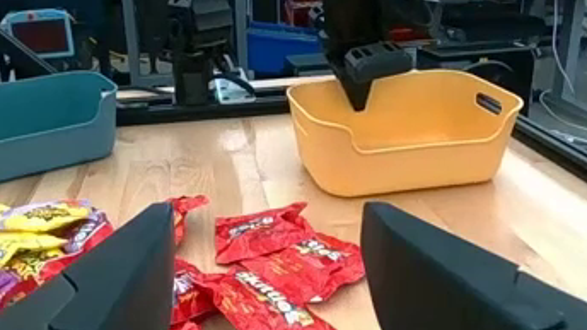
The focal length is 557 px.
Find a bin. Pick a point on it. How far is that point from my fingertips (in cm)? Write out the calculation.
Where the fingertips would meet: pixel (273, 220), depth ≈ 10.9 cm
Bin: pixel (404, 132), depth ≈ 61.2 cm
Forward = object depth − fingertip depth = 61.2 − 10.9 = 50.3 cm
Right of the fingertips ≈ 19.3 cm
Down from the fingertips ≈ -1.1 cm
Total distance = √(forward² + right² + down²) = √(50.3² + 19.3² + (-1.1)²) = 53.9 cm
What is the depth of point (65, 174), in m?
0.607
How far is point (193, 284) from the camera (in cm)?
36.2
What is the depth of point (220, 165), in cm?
61.0
